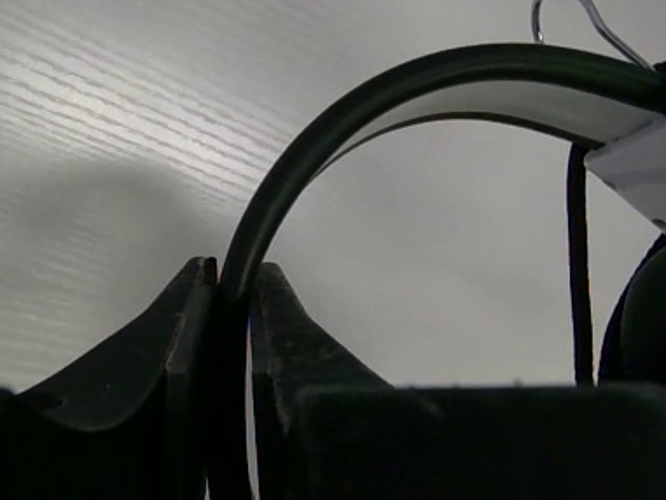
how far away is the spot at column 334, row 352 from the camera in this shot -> 94 millimeters.
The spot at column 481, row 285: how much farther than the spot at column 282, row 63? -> 79 millimeters.
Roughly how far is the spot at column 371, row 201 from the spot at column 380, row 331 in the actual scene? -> 58 millimeters.
